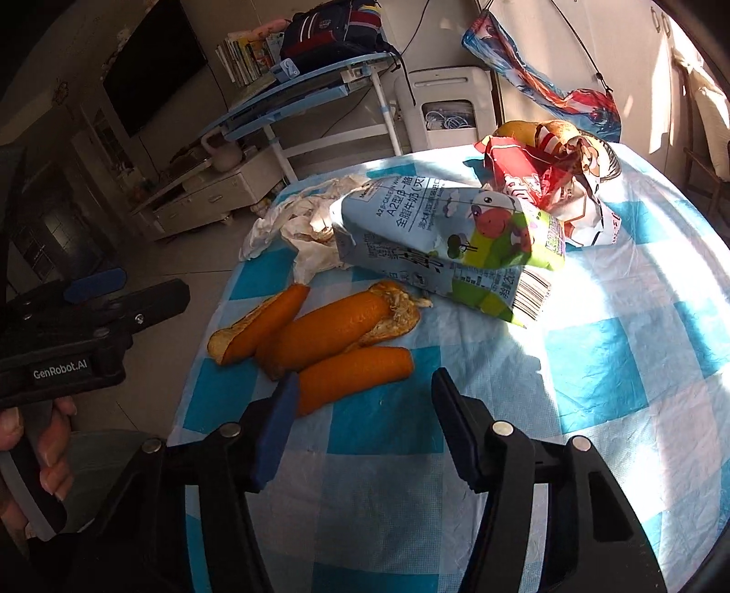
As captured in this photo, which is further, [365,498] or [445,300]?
[445,300]

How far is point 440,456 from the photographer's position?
10.7 cm

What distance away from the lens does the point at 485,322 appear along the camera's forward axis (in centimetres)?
14.2

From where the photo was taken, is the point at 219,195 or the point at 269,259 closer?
the point at 269,259

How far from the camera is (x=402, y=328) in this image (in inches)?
5.87

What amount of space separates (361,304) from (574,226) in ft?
0.45

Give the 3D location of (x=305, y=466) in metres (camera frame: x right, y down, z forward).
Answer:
(-0.030, 0.079, 0.120)

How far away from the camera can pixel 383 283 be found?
0.496ft

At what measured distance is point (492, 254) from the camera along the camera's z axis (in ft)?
0.38

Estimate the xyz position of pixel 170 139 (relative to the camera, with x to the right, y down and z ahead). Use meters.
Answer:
(-1.501, -1.293, 1.476)

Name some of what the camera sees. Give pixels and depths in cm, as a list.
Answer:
- crushed milk carton (451,247): 12.6 cm
- table (593,365): 10.5 cm
- red snack bag (538,183): 17.0 cm

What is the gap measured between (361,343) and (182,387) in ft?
3.07

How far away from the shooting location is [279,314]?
169 millimetres

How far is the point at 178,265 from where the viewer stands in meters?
1.46

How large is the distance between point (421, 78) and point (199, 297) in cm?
128.9

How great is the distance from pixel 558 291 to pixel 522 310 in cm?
4.1

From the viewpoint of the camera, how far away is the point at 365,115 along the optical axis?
1.13 m

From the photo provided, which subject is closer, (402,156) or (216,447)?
(216,447)
